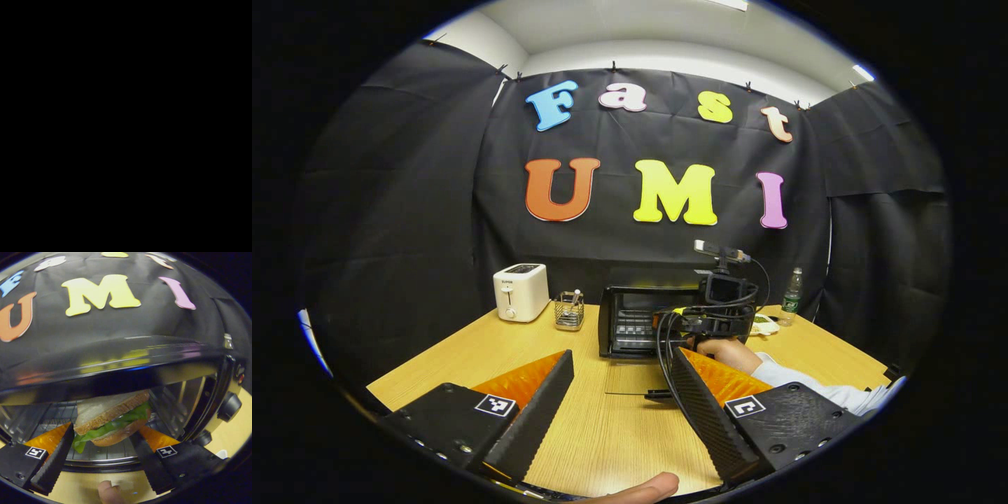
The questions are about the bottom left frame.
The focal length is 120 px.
From where the picture was taken, the sandwich at [111, 418] is about 103 mm away.
The camera sees the point at [129, 402] at a depth of 107 mm.
Measured point to point, the sandwich at [111, 418] and the point at [63, 349] are 478 mm apart.
The distance between the camera and the point at [118, 299] comes out to 419 mm.
The image puts the point at [117, 322] at a depth of 460 mm.
Of the point at [121, 390] and the point at [63, 349], the shallower in depth is the point at [121, 390].
The estimated depth of the point at [110, 332] from the camera is 470 mm.
